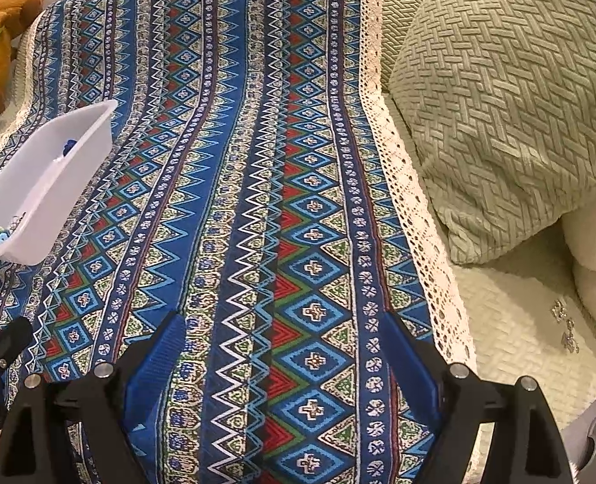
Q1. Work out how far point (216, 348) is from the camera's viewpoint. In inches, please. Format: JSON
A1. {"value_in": 7.1}

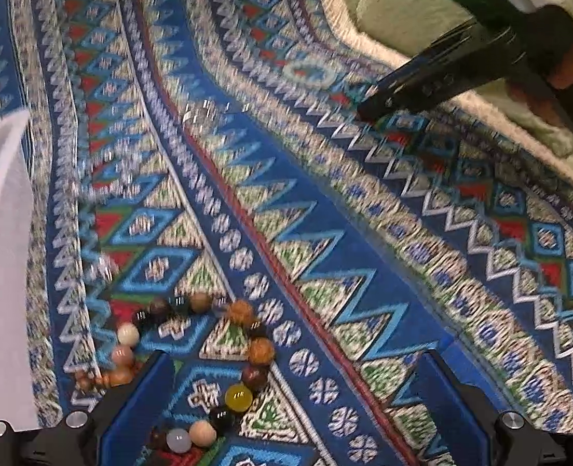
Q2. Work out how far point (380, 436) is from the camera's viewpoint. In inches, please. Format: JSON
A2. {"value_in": 3.9}

